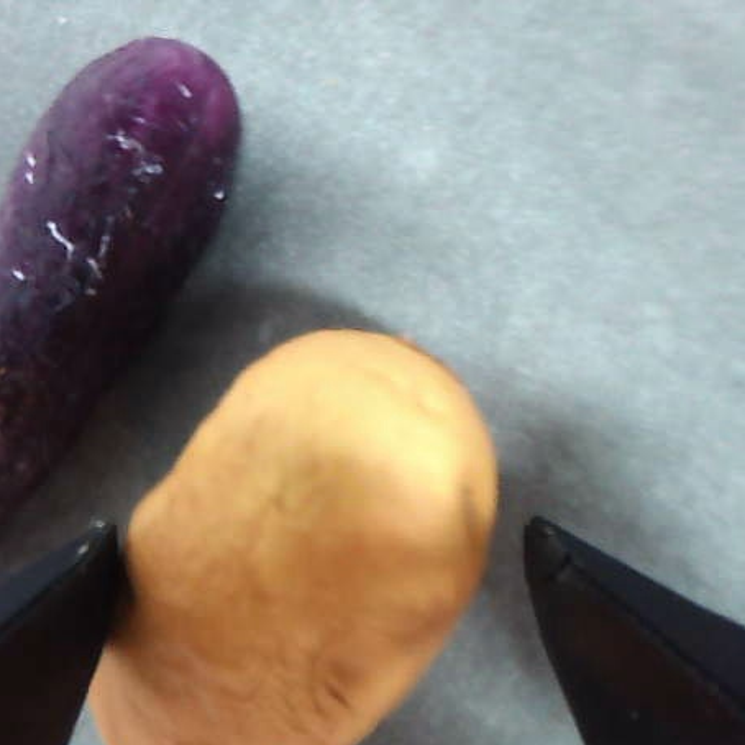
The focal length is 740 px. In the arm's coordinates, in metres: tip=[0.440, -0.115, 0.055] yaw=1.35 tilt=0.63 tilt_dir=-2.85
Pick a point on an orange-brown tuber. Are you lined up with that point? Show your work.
Orange-brown tuber: at (302, 543)
Spot straight below the gripper: (323, 545)
Error right in the image ≈ 0.004 m
Error up in the image ≈ 0.000 m
Image right, in the arm's axes = (cos(yaw), sin(yaw)) = (cos(1.35), sin(1.35)) = (0.219, 0.976)
Image up, in the arm's axes = (-sin(yaw), cos(yaw)) = (-0.976, 0.219)
Move = error right · image right + error up · image up = 0.004 · (0.219, 0.976) + 0.000 · (-0.976, 0.219) = (0.001, 0.004) m
Target = tip + move = (0.440, -0.115) + (0.001, 0.004) = (0.441, -0.111) m
Distance to move = √(0.001² + 0.004²) = 0.004 m
Lined up (within 0.02 m)? 0.004 < 0.02, so yes
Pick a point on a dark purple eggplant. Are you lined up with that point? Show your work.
Dark purple eggplant: at (51, 314)
Spot straight below the gripper: (323, 545)
Error right in the image ≈ -0.063 m
Error up in the image ≈ 0.049 m
Image right, in the arm's axes = (cos(yaw), sin(yaw)) = (cos(1.35), sin(1.35)) = (0.219, 0.976)
Image up, in the arm's axes = (-sin(yaw), cos(yaw)) = (-0.976, 0.219)
Move = error right · image right + error up · image up = -0.063 · (0.219, 0.976) + 0.049 · (-0.976, 0.219) = (-0.062, -0.051) m
Target = tip + move = (0.440, -0.115) + (-0.062, -0.051) = (0.378, -0.166) m
Distance to move = √((-0.062)² + (-0.051)²) = 0.080 m
Lined up (within 0.02 m)? 0.080 ≥ 0.02, so no
